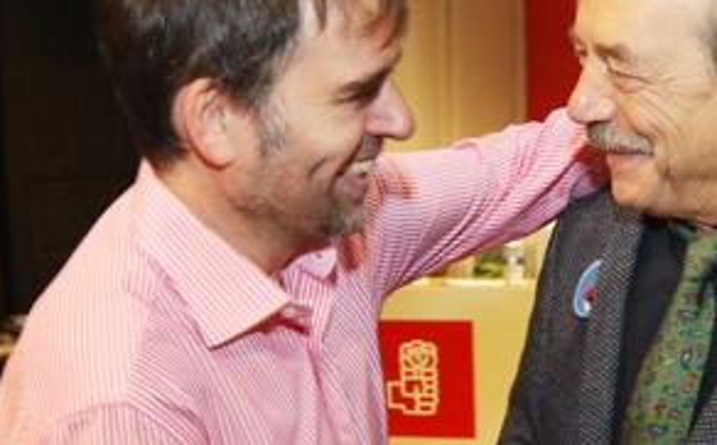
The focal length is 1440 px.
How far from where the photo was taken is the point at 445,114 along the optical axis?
6.16 meters

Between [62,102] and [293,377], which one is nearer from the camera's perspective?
[293,377]

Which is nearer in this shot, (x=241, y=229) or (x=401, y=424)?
(x=241, y=229)

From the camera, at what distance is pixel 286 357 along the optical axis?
147cm

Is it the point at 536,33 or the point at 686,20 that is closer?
the point at 686,20

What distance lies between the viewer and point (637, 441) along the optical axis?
1.56 metres

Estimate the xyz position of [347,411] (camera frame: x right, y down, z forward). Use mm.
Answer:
(-12, 201, 1526)

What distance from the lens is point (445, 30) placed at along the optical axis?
20.5 feet

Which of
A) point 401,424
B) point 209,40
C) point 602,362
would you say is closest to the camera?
point 209,40

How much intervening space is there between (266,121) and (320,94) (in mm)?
57

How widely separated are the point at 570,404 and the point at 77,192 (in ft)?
15.7

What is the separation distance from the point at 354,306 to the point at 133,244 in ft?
1.13

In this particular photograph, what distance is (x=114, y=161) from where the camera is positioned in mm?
6357

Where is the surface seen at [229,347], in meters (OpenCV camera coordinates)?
(-0.12, 0.12, 1.40)

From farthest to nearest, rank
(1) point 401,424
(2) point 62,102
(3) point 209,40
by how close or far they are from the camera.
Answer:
1. (2) point 62,102
2. (1) point 401,424
3. (3) point 209,40

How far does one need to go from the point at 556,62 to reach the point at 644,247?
4.97 metres

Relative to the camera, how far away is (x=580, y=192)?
6.24 feet

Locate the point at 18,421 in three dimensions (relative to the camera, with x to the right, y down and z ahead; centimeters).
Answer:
(-30, 18, 130)

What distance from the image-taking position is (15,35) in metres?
6.01

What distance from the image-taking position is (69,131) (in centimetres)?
618

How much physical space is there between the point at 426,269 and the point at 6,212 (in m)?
4.28

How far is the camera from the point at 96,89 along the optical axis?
20.6ft

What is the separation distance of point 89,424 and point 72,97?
5104mm
